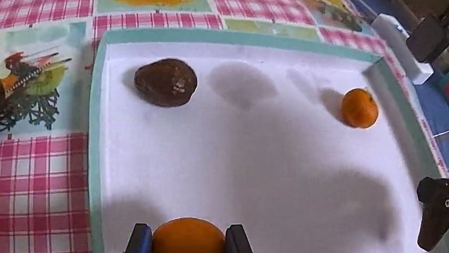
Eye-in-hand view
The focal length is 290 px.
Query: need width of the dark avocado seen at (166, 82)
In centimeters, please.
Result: 4.2 centimeters
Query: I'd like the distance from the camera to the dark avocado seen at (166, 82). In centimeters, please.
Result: 18.0 centimeters
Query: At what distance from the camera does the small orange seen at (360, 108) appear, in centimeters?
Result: 20.6 centimeters
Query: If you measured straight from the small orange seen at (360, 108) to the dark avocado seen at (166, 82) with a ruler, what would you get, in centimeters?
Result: 15.8 centimeters
